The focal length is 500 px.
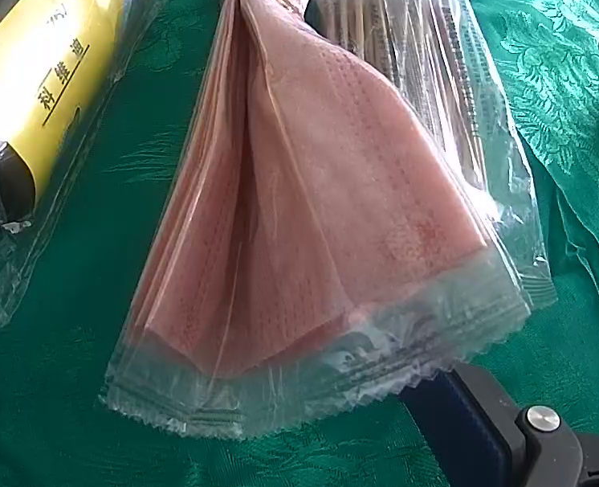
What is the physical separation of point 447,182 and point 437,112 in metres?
0.062

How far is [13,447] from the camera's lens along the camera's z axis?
0.296ft

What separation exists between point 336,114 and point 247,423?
62mm

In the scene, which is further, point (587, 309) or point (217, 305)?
point (587, 309)

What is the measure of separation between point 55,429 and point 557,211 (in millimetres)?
166

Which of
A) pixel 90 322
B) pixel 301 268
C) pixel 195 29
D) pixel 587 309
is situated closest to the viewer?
pixel 301 268

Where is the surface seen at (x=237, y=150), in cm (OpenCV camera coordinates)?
(-1.3, -1.9, 9.9)

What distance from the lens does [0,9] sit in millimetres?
84

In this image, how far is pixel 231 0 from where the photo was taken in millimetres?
120

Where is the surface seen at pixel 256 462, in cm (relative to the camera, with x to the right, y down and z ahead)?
(-0.7, 4.9, 10.3)

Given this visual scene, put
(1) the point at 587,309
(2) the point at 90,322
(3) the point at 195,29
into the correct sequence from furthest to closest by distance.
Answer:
(3) the point at 195,29 > (1) the point at 587,309 > (2) the point at 90,322

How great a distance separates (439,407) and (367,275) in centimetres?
3.8

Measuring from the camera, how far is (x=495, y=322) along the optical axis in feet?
0.277

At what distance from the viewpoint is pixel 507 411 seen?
8.5cm

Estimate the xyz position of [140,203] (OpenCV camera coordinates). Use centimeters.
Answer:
(-4.3, -1.0, 12.8)

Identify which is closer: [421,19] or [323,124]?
[323,124]

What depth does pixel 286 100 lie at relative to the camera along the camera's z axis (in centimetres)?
9.6

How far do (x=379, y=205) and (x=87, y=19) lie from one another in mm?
86

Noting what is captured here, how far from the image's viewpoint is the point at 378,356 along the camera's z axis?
0.084m

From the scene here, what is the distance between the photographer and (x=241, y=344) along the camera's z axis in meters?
0.092

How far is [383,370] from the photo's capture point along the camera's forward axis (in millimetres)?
85

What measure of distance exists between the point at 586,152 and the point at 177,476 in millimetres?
188

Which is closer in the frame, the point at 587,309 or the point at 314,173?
the point at 314,173
